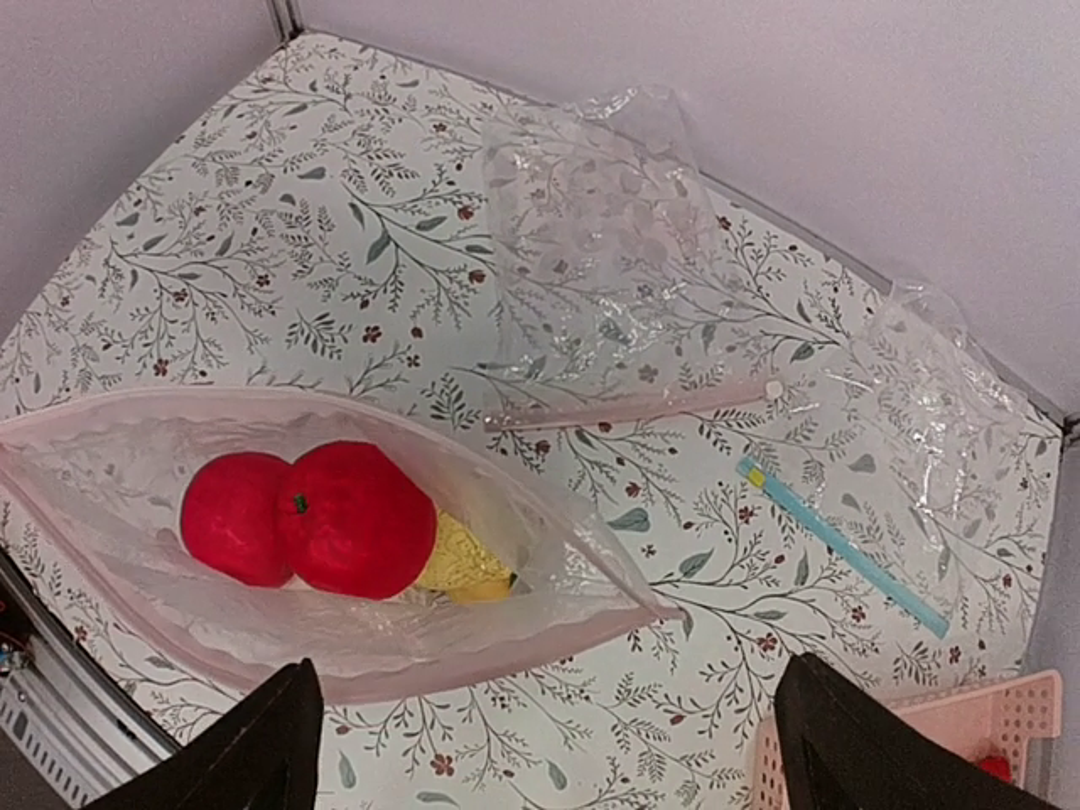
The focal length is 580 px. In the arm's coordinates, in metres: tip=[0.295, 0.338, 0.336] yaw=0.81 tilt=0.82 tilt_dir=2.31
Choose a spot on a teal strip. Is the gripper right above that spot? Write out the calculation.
Teal strip: pixel (844, 544)
Where the gripper would land: (516, 637)
Gap right in the image ≈ 0.278 m
Gap up in the image ≈ 0.056 m
Image right, in the arm's axes = (cos(yaw), sin(yaw)) = (cos(0.81), sin(0.81)) = (0.689, 0.724)
Image up, in the arm's axes = (-sin(yaw), cos(yaw)) = (-0.724, 0.689)
Move = gap right · image right + gap up · image up = 0.278 · (0.689, 0.724) + 0.056 · (-0.724, 0.689) = (0.151, 0.240) m
Target = tip + move = (0.295, 0.338) + (0.151, 0.240) = (0.446, 0.578) m
Length of the move = √(0.151² + 0.240²) = 0.284 m
Lined up (within 0.02 m)? 0.284 ≥ 0.02, so no
